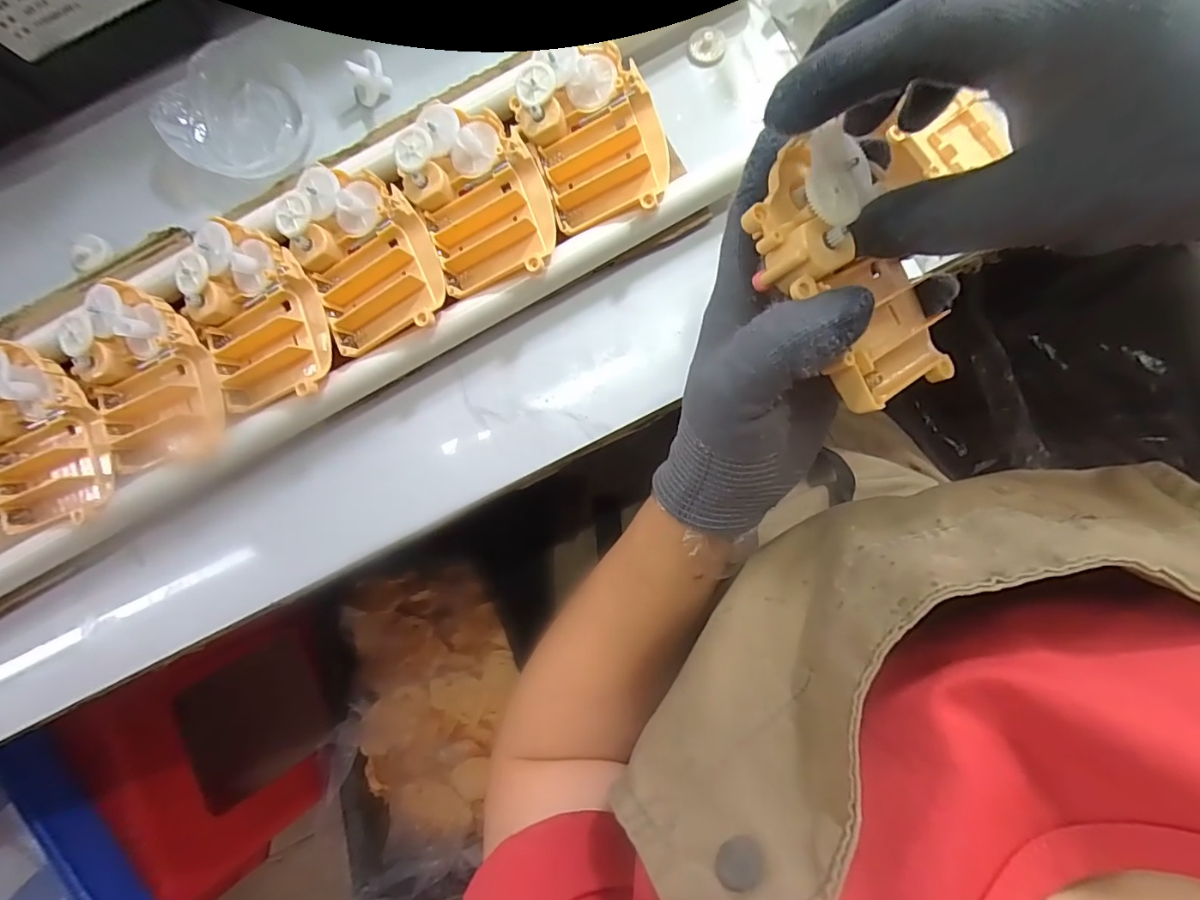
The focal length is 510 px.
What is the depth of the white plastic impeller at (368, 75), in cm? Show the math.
Edge pixels: (347, 60), (373, 109)
Real size ≈ 3.3 cm
Apparent size = √((373 − 347)² + (109 − 60)²) = 55 px
Depth = focal length × real size / apparent size = 510 × 3.3 / 55 = 30.6 cm
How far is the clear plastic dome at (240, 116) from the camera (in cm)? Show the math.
Edge pixels: (150, 118), (309, 118)
Real size ≈ 9.7 cm
Apparent size = 309 − 150 = 159 px
Depth = focal length × real size / apparent size = 510 × 9.7 / 159 = 31.1 cm
